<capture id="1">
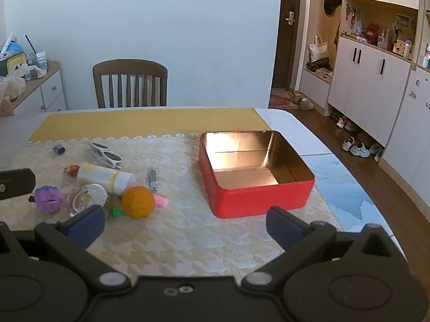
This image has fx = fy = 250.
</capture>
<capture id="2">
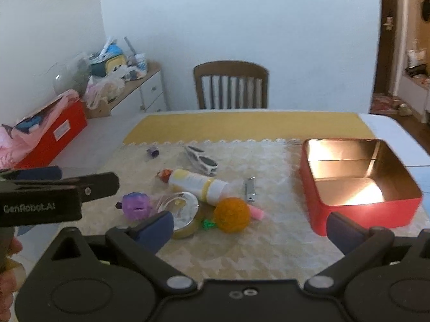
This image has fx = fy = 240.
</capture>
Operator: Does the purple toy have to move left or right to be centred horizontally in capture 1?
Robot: Right
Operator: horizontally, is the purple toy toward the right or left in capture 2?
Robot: Left
